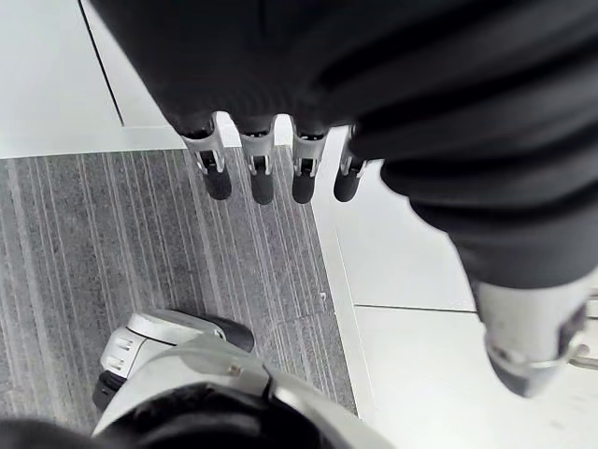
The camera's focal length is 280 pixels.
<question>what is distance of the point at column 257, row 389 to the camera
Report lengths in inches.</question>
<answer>4.8</answer>
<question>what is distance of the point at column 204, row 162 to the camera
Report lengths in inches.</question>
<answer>5.1</answer>
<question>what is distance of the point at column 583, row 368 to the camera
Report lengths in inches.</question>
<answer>9.0</answer>
